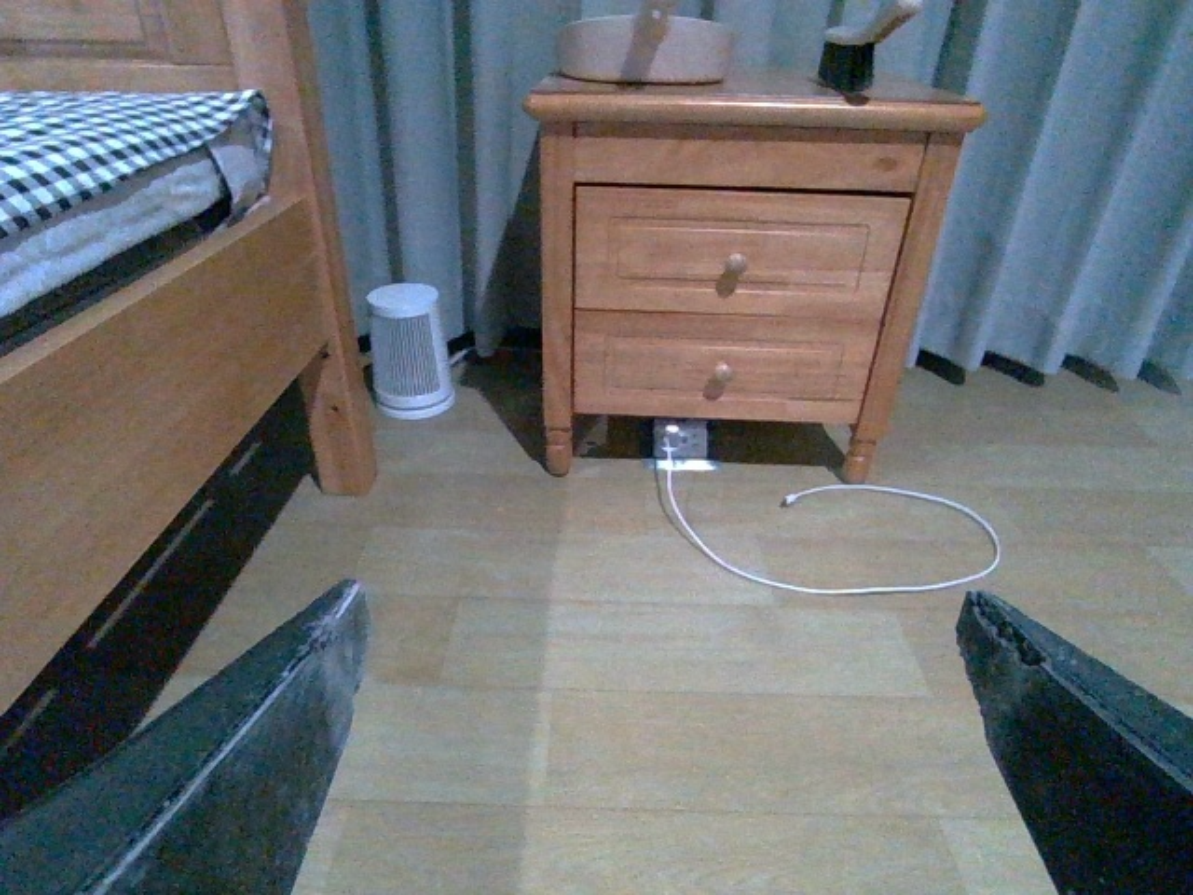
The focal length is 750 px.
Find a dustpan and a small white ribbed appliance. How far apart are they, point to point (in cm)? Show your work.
Dustpan: pixel (849, 68), depth ≈ 83.9 cm
Small white ribbed appliance: pixel (407, 347), depth ≈ 112.5 cm
Gap across the image ≈ 63.7 cm
Depth gap = 112.5 - 83.9 = 28.6 cm
Total distance = √(gap across the image² + depth gap²) = √(63.7² + 28.6²) = 69.8 cm
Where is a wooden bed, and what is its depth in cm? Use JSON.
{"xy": [131, 357], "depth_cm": 50.8}
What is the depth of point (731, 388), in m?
0.979
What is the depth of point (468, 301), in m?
1.285
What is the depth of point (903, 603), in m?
0.853
